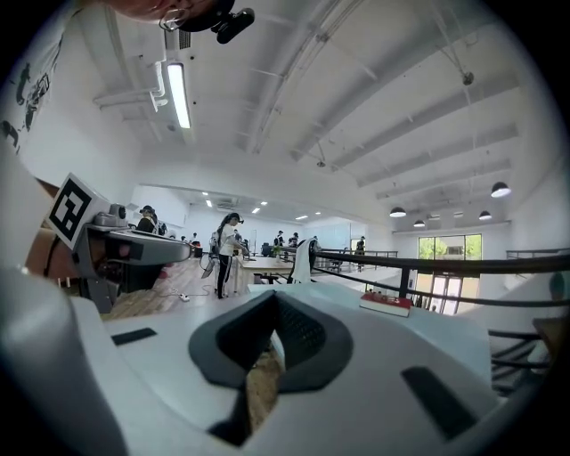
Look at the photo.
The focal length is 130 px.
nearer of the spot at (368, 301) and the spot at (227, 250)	the spot at (368, 301)
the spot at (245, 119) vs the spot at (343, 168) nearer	the spot at (245, 119)
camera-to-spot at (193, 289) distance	232 cm
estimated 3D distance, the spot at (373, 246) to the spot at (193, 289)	628 cm
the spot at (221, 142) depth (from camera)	300 cm
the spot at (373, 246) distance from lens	494 cm
